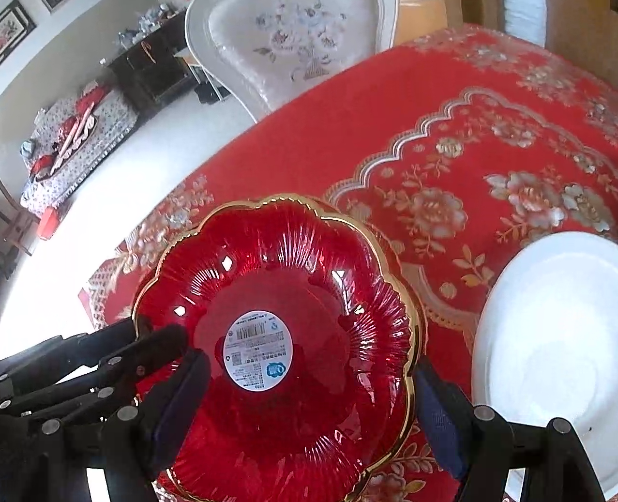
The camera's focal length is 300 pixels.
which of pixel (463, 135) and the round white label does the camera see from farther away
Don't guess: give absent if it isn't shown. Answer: Looks like pixel (463, 135).
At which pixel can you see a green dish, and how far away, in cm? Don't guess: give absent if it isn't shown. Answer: absent
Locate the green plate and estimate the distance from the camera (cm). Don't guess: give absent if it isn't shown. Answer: absent
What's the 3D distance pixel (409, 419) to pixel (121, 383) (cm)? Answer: 11.0 cm
